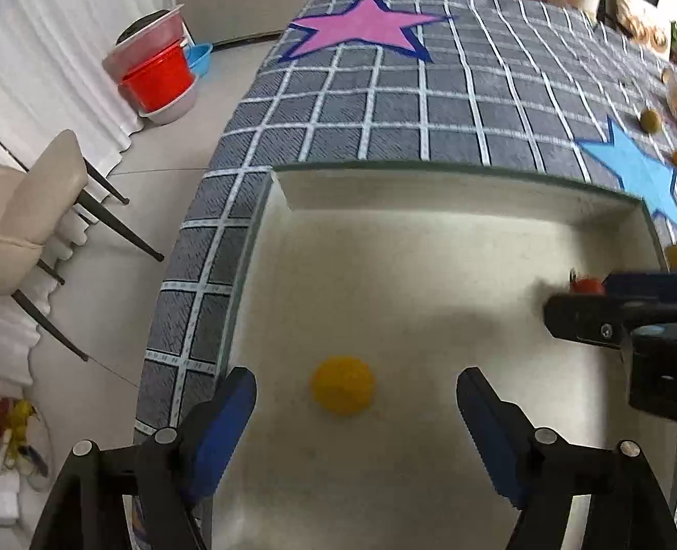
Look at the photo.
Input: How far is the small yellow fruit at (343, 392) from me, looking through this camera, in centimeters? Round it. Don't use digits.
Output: Eleven centimetres
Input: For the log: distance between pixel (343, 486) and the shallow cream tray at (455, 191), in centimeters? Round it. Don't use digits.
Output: Fifteen centimetres
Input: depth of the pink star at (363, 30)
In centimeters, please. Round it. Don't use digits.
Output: Twenty-eight centimetres
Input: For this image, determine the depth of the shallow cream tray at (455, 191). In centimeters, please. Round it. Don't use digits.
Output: Fifteen centimetres
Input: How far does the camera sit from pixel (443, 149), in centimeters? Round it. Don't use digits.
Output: Eighteen centimetres
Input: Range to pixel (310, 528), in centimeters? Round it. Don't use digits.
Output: Eleven centimetres
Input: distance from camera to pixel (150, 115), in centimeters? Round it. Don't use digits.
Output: One hundred fourteen centimetres
